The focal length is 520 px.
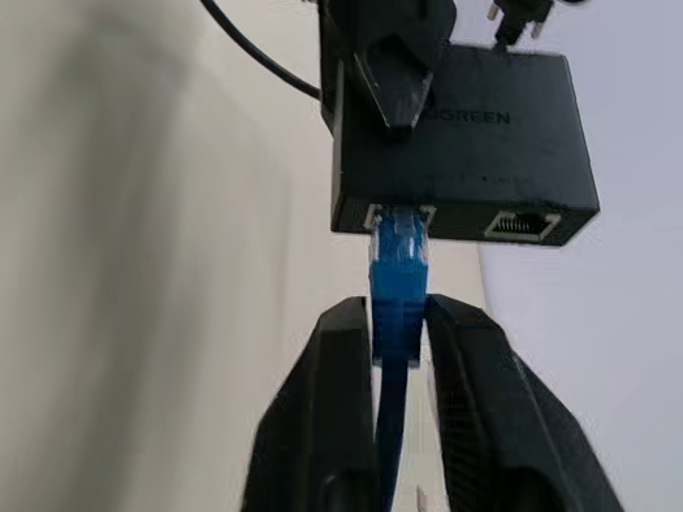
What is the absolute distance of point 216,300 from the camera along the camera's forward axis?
23.6 cm

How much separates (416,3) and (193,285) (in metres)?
0.156

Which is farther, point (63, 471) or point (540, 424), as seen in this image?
point (63, 471)

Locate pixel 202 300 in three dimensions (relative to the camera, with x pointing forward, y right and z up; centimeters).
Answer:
(22.7, -6.2, -2.0)

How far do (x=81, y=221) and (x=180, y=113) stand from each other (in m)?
0.090

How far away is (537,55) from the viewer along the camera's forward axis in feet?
0.431

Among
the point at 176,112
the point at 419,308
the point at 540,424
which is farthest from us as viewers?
the point at 176,112

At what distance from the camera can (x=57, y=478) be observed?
14.4 cm

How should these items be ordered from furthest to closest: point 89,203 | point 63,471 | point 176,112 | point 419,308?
point 176,112 → point 89,203 → point 63,471 → point 419,308

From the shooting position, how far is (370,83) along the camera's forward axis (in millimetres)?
106

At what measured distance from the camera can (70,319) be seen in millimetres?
165

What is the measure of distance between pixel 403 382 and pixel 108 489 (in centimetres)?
11.1

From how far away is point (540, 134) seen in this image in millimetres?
119

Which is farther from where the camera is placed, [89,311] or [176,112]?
[176,112]

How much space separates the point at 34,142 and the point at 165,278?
6.9cm

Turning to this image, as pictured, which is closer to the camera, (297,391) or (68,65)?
(297,391)

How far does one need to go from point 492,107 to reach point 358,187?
0.125ft

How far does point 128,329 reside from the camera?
0.608 ft

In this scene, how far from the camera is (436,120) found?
0.114 m

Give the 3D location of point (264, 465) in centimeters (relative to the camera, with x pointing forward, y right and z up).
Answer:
(6.3, -1.0, -2.6)

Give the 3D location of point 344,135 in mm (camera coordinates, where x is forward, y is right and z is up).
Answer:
(110, 1, 26)

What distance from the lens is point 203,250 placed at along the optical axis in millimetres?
239

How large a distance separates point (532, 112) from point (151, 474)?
0.531ft
